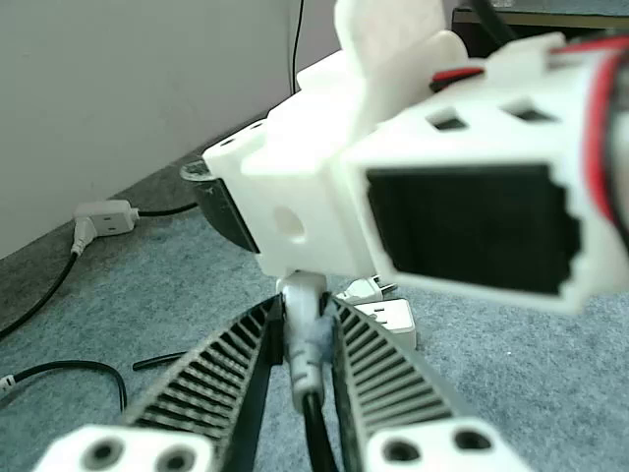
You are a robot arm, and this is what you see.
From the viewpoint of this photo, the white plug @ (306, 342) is twelve centimetres away.
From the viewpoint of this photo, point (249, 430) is nine centimetres away.
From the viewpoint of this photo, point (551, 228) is eight centimetres away.
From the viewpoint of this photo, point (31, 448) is twenty-six centimetres away.
